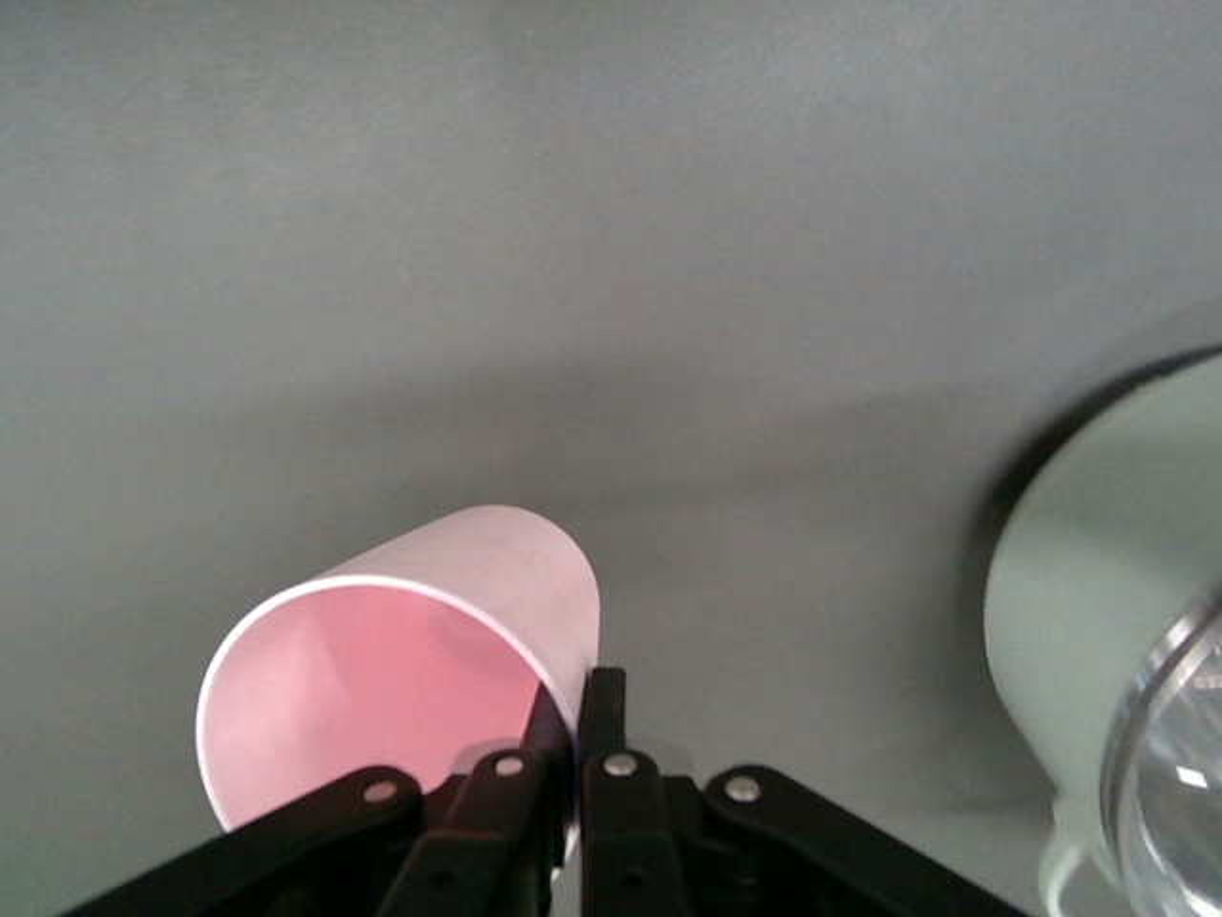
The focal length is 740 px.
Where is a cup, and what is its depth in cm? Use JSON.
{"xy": [1104, 574], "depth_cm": 27.8}
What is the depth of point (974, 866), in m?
0.45
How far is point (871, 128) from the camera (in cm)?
30.8
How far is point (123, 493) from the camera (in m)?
0.40
